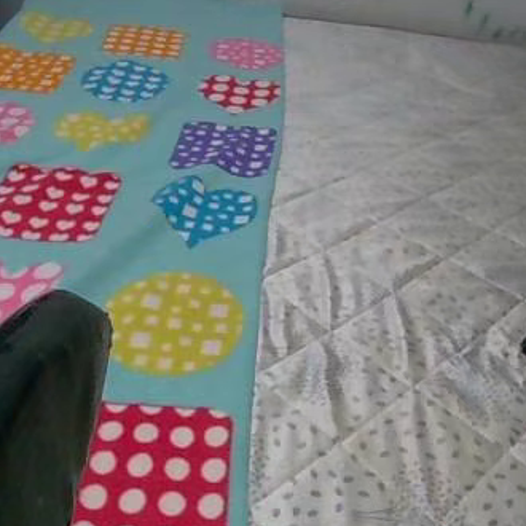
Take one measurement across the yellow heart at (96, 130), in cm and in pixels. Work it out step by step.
Physical size ≈ 11.9 cm
Edges: (56, 130), (147, 130)
Apparent size = 147 - 56 = 91 px
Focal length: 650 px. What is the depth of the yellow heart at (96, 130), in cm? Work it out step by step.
Distance = focal length · physical size / apparent size = 650 · 11.9 / 91 = 85.0 cm
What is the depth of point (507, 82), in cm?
120.7
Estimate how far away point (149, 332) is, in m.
0.605
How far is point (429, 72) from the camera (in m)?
1.197
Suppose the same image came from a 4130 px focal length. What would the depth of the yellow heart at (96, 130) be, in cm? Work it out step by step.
Distance = focal length · physical size / apparent size = 4130 · 11.9 / 91 = 540.1 cm
